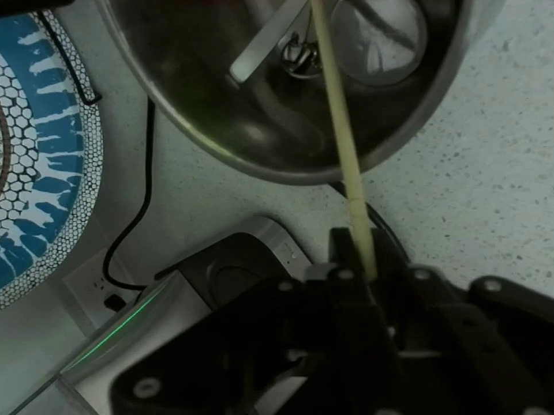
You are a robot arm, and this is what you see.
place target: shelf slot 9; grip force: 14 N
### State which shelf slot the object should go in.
shelf slot 9

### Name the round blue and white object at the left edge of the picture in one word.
plate

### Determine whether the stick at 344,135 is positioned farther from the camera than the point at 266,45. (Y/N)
N

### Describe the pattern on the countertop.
small speckles

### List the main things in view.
metal bowl, wooden stick, metal utensils, blue and white plate, black cord, wall outlet, silver and black appliance, black gripper

